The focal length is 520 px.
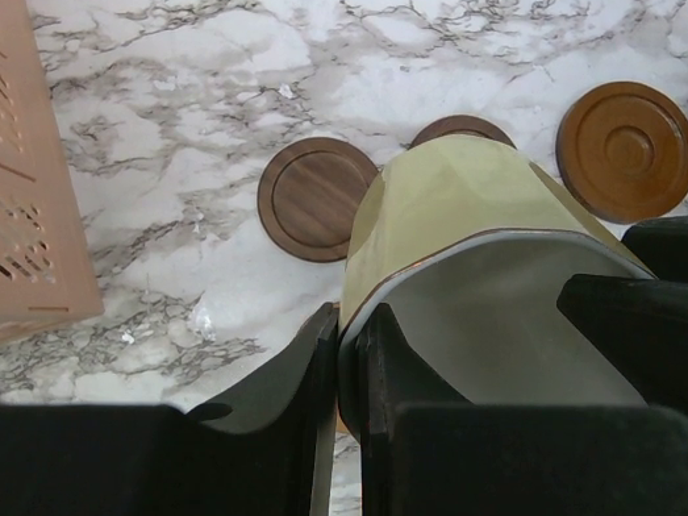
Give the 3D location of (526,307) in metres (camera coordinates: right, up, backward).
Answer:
(0.060, -0.016, -0.166)

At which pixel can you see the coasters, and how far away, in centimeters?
(317, 200), 36.6 centimeters

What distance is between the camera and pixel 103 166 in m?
0.370

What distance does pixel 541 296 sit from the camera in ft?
0.531

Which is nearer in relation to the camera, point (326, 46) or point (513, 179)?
point (513, 179)

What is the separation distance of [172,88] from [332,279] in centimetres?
17.9

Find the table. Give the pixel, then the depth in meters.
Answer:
(283, 32), 0.384 meters

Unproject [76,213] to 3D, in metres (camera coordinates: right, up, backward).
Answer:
(-0.182, 0.030, -0.362)

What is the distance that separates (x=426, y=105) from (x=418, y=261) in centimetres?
30.0

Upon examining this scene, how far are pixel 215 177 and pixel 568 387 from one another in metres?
0.288

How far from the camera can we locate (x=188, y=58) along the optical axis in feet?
1.245

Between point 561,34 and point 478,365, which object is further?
point 561,34

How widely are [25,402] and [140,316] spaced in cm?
9.0

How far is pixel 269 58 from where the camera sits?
38.2cm

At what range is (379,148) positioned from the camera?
0.377 metres

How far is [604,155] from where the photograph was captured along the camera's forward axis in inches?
14.73

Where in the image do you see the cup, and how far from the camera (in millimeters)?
(466, 207), 125 millimeters

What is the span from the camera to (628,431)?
0.032 m

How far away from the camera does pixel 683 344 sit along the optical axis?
0.322ft

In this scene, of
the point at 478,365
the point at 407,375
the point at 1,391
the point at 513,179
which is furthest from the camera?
the point at 1,391

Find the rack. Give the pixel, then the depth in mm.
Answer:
(5, 162), 292 mm
